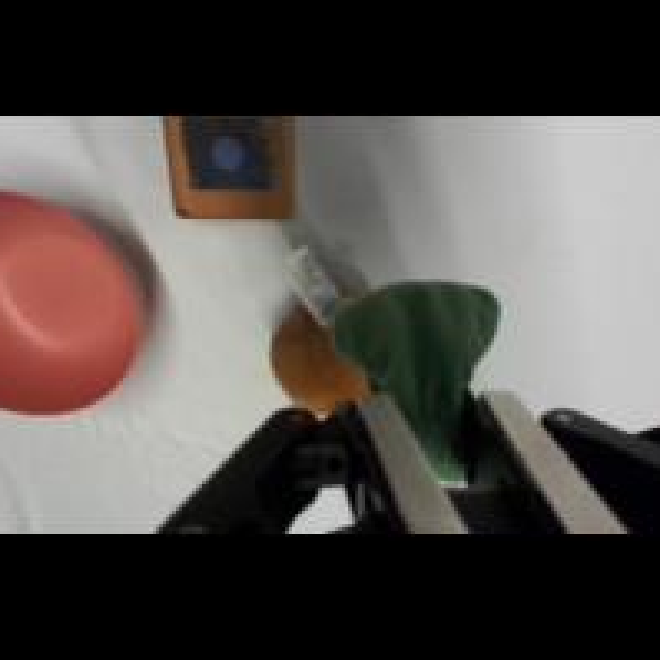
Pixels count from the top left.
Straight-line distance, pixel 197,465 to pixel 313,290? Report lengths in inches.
9.5 inches
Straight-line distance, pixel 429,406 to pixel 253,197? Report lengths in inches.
8.8 inches
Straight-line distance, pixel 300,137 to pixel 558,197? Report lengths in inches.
8.6 inches
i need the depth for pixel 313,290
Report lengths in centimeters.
29.3 centimeters
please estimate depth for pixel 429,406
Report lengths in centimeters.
12.5 centimeters
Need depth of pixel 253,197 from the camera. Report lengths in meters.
0.293 meters
